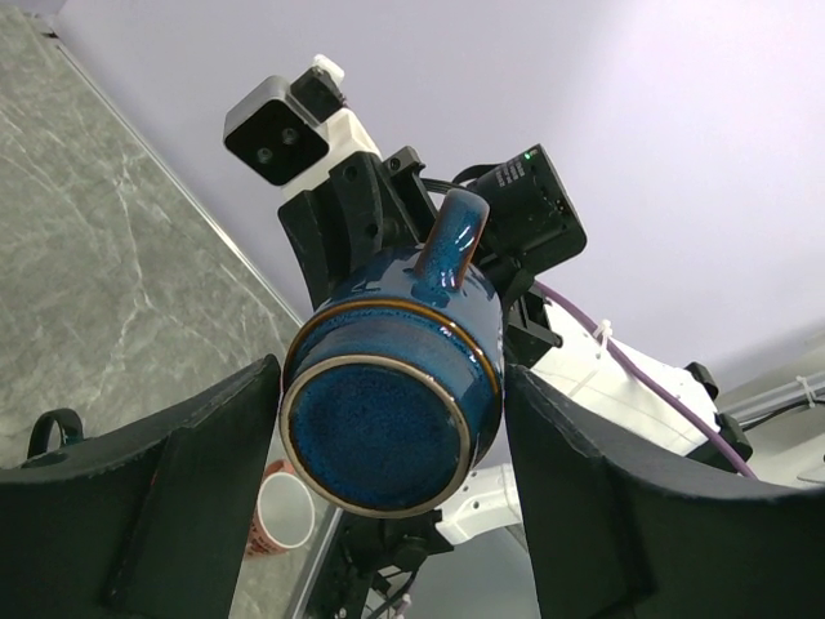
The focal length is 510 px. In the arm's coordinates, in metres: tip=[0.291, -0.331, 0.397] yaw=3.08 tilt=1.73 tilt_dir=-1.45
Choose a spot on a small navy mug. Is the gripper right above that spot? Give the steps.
Small navy mug: pixel (393, 379)
Spot straight below the gripper: (390, 372)
Gap right in the image ~ -0.015 m
Gap up in the image ~ -0.024 m
Image right, in the arm's axes = (cos(yaw), sin(yaw)) = (cos(3.08), sin(3.08)) = (-0.998, 0.062)
Image up, in the arm's axes = (-sin(yaw), cos(yaw)) = (-0.062, -0.998)
Move = gap right * image right + gap up * image up = -0.015 * (-0.998, 0.062) + (-0.024) * (-0.062, -0.998) = (0.016, 0.023) m
Goal = tip + move = (0.291, -0.331) + (0.016, 0.023) = (0.307, -0.308) m
Distance to move = sqrt(0.016**2 + 0.023**2) = 0.028 m
Lined up (within 0.02 m)? 0.028 >= 0.02, so no
